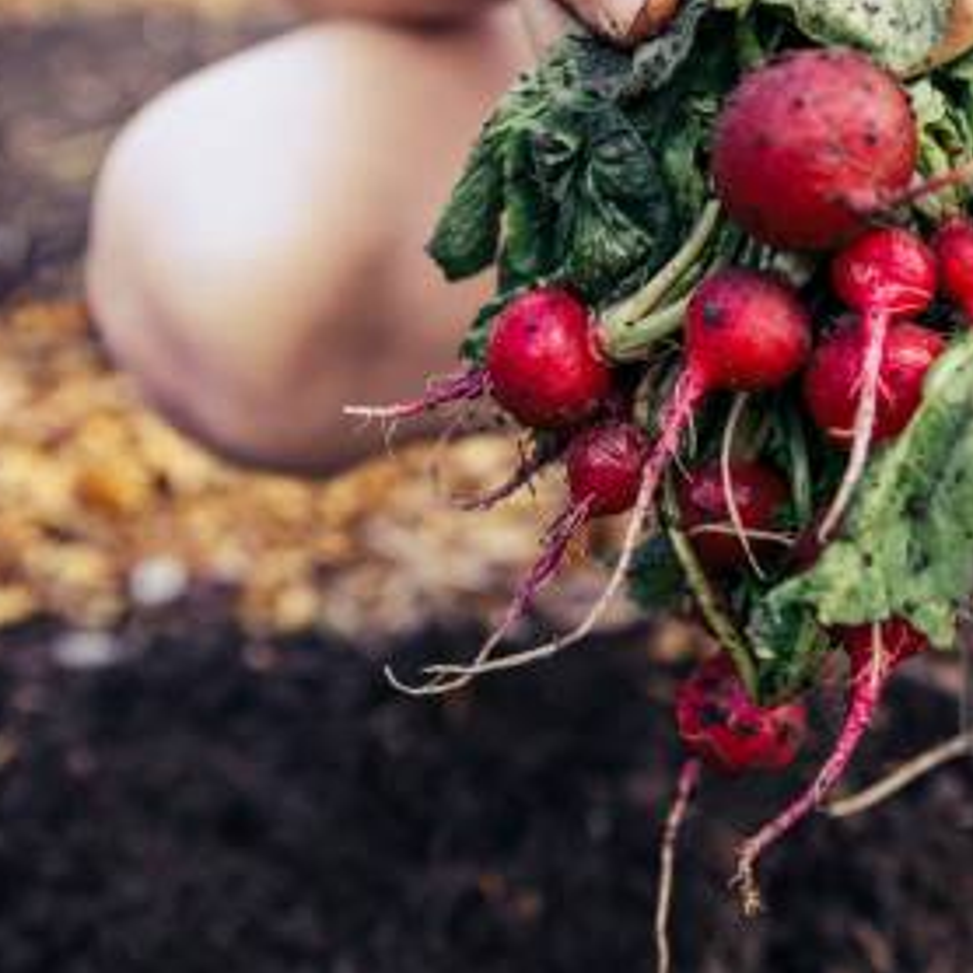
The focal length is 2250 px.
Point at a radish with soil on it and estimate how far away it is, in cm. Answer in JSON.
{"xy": [726, 750], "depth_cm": 45.2}
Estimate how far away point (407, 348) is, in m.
0.61
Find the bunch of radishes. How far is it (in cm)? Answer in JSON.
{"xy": [831, 393], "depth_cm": 40.9}
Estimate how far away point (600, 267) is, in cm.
43.3
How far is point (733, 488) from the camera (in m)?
0.43
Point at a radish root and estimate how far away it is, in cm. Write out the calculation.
Position in the image: (628, 544)
Edges: (453, 687), (705, 390)
Size in the image = √((705 − 453)² + (687 − 390)²) = 390 px
Physical size ≈ 7.1 cm
Depth = focal length × physical size ÷ size in the image = 2250 × 7.1 ÷ 390 = 41.0 cm
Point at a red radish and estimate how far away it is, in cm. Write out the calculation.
Position in the image: (715, 362)
Edges: (502, 670), (778, 278)
Size in the image = √((778 − 502)² + (670 − 278)²) = 479 px
Physical size ≈ 8.6 cm
Depth = focal length × physical size ÷ size in the image = 2250 × 8.6 ÷ 479 = 40.4 cm
